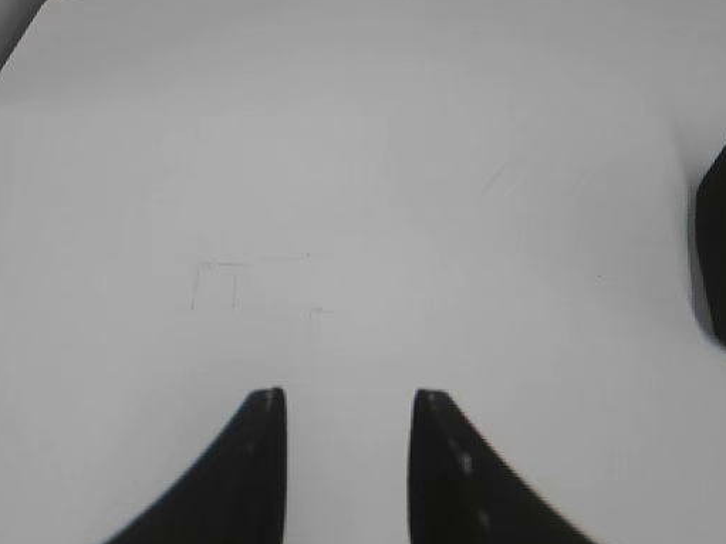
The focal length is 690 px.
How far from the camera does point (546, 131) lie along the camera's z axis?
52.0 centimetres

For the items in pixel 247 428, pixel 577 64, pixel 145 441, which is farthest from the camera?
pixel 577 64

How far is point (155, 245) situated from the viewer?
1.410 feet

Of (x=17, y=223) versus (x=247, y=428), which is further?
(x=17, y=223)

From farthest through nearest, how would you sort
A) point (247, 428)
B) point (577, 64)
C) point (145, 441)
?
point (577, 64), point (145, 441), point (247, 428)

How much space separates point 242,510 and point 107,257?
1.206 feet

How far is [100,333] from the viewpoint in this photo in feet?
1.260

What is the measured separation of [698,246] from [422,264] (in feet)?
0.572

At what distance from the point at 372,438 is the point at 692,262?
235 mm

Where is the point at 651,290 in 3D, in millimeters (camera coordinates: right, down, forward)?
(172, 11, 426)

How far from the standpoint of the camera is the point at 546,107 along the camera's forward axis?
539 mm

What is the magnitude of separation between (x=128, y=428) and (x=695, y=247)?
0.354 m

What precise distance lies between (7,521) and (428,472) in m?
0.285

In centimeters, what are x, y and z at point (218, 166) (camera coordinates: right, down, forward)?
(-10.0, -7.3, 47.8)

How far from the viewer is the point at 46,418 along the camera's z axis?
0.348 metres

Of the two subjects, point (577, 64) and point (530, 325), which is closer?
point (530, 325)

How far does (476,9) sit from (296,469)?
0.460 metres

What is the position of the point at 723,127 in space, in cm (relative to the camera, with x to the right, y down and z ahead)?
(26.7, -10.8, 52.9)

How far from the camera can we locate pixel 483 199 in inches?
18.60

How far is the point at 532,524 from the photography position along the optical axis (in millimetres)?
80

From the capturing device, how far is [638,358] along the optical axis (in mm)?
394

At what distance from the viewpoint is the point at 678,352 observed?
1.301 feet
